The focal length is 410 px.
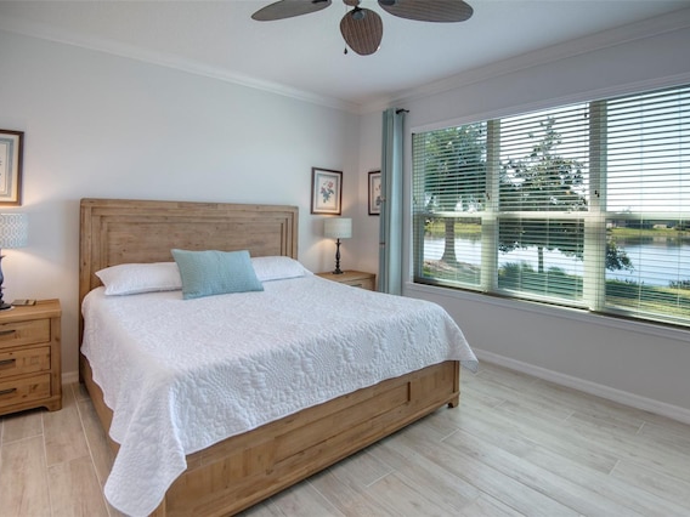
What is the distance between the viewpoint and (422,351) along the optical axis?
241 centimetres

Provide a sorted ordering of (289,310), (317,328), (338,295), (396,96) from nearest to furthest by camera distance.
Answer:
(317,328) < (289,310) < (338,295) < (396,96)

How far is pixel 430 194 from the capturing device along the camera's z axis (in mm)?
4076

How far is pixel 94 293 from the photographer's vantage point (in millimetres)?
2954

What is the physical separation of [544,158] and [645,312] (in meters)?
1.34

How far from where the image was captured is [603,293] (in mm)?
2887

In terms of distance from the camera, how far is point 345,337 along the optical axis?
6.79 feet

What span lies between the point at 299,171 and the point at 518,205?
220 centimetres

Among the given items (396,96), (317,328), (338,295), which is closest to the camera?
(317,328)

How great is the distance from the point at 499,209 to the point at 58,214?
344 centimetres

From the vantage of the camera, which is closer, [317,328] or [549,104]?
[317,328]

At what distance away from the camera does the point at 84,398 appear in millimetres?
2882

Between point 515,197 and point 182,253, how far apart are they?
8.86 feet

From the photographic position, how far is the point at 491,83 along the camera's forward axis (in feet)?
11.4

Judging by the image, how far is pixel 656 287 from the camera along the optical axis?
2.64 meters

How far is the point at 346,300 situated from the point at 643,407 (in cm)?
213

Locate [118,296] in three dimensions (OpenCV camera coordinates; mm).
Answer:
(-1524, 258, 2812)

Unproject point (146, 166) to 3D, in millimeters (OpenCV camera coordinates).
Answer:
(-1607, -745, 3375)

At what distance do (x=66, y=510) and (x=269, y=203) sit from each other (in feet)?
9.40

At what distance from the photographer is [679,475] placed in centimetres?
197

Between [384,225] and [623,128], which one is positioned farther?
[384,225]

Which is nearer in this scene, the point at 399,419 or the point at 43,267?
the point at 399,419

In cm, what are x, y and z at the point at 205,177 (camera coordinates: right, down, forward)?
(-123, -72, 368)
